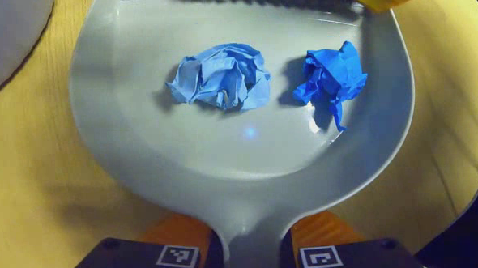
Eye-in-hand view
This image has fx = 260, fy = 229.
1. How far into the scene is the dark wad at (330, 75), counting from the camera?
From the viewpoint of this photo, the dark wad at (330, 75) is 14.9 centimetres away.
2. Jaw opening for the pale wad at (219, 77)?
Edge to edge, the pale wad at (219, 77) spans 6.0 centimetres.
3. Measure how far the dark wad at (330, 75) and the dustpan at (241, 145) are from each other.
The direct distance between the dark wad at (330, 75) and the dustpan works out to 7.1 centimetres.
